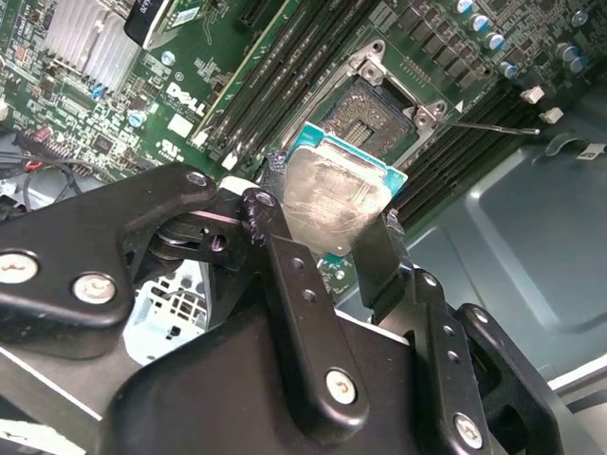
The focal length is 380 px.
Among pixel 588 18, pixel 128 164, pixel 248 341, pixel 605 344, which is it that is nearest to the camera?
pixel 248 341

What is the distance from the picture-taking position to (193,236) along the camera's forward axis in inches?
4.09

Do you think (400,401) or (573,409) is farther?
(573,409)

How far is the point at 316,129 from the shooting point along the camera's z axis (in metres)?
0.133

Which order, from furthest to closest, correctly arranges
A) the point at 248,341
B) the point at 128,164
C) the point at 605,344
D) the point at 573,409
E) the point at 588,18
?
the point at 573,409
the point at 128,164
the point at 588,18
the point at 605,344
the point at 248,341

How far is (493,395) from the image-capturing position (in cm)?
9.7

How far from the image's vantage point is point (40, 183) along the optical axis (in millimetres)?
280

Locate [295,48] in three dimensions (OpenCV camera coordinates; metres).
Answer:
(-0.004, -0.103, 0.218)

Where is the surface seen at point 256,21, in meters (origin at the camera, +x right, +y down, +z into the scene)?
(-0.025, -0.115, 0.209)

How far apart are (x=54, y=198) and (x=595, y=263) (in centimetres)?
34.5

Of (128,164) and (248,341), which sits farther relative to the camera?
(128,164)

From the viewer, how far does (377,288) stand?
0.129 meters

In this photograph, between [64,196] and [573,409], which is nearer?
[64,196]

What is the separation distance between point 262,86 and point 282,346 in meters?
0.193

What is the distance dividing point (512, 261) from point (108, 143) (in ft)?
0.877

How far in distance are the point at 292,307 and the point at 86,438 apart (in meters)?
0.039

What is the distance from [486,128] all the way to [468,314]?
0.570 feet

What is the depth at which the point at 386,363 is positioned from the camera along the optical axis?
8.3 centimetres

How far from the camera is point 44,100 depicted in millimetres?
239

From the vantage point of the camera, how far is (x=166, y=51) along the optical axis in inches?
8.71

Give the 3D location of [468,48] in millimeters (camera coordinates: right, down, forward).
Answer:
(97, -103, 217)

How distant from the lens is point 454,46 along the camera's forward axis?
21.6 centimetres

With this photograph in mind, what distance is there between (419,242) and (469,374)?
213 mm
